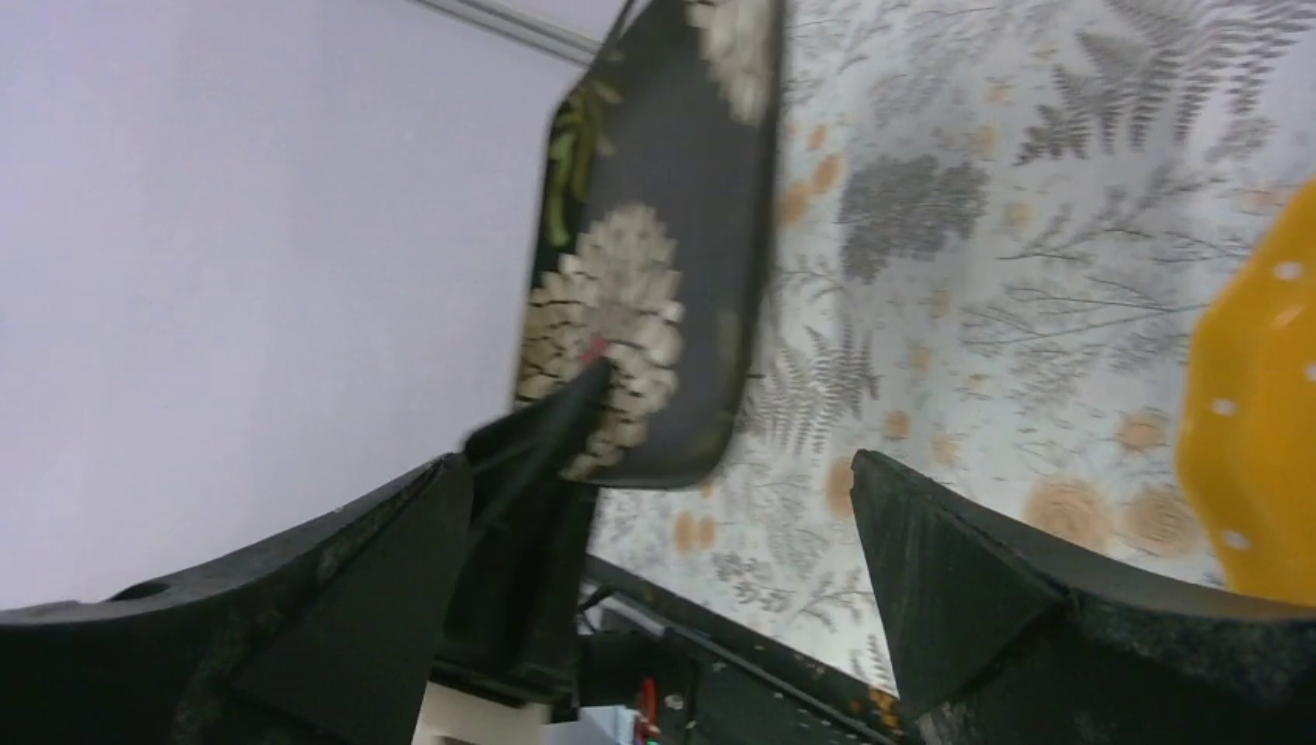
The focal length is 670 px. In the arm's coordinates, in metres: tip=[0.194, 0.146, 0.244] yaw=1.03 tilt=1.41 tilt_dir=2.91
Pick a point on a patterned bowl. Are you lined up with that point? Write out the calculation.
Patterned bowl: at (1250, 404)
Going straight down, the gripper lands at: (1226, 524)
Offset right in the image ≈ 0.034 m
Offset up in the image ≈ 0.033 m
Image right, in the arm's axes = (cos(yaw), sin(yaw)) = (cos(1.03), sin(1.03)) = (0.515, 0.857)
Image up, in the arm's axes = (-sin(yaw), cos(yaw)) = (-0.857, 0.515)
Move = offset right · image right + offset up · image up = 0.034 · (0.515, 0.857) + 0.033 · (-0.857, 0.515) = (-0.011, 0.046) m
Goal = tip + move = (0.194, 0.146) + (-0.011, 0.046) = (0.183, 0.192) m
Length of the move = √((-0.011)² + 0.046²) = 0.047 m
Lined up (within 0.02 m)? 0.047 ≥ 0.02, so no
